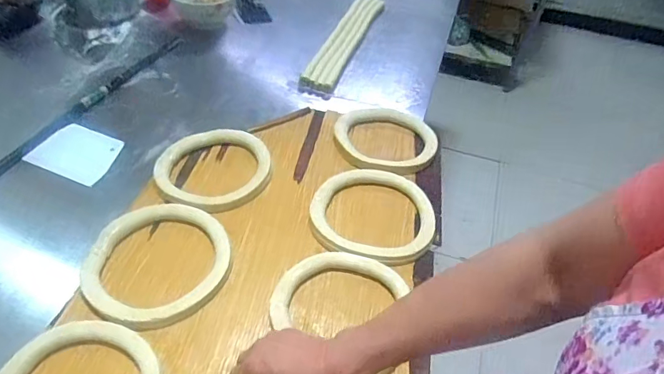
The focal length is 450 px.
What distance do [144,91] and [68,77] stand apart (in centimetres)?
15.4

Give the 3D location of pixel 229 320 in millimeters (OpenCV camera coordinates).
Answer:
(-126, 164, 549)

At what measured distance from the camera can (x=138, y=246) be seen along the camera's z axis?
2.015 ft

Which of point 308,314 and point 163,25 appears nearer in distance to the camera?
point 308,314

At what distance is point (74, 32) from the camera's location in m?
1.01

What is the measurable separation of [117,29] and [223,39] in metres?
0.23

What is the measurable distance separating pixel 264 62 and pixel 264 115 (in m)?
0.28

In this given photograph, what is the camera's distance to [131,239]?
61.7 centimetres

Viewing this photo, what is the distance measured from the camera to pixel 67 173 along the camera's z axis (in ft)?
2.30

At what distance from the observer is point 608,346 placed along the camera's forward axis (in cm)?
24.5

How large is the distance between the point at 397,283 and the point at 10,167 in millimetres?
630

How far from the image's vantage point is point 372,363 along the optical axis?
39.5 cm

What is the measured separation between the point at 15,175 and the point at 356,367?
0.62m

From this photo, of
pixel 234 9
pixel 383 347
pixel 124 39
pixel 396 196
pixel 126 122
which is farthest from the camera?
pixel 234 9

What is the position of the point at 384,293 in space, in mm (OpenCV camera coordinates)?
(69, 139, 584)

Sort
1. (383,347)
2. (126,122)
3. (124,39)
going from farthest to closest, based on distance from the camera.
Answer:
(124,39)
(126,122)
(383,347)

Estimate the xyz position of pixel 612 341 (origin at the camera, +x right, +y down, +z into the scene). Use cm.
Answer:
(15.4, 8.4, 24.5)

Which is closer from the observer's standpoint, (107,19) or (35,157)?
(35,157)

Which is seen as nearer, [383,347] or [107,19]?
[383,347]

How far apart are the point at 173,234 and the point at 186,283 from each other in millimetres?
81

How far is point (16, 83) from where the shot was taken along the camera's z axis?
0.86 meters

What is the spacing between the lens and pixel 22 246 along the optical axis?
669mm

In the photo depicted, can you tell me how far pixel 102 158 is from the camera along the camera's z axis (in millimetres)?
729
